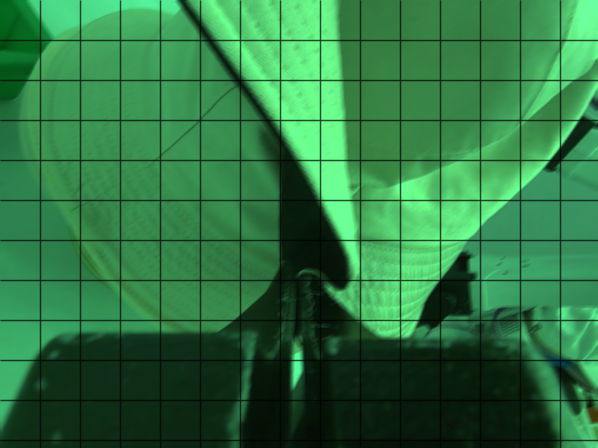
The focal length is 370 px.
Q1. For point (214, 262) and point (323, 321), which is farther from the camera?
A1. point (214, 262)

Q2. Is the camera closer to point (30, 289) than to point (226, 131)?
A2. no

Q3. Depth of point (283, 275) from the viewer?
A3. roughly 12.3 centimeters

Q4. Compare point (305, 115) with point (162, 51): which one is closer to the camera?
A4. point (305, 115)

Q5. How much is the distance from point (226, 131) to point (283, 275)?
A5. roughly 8.2 centimeters

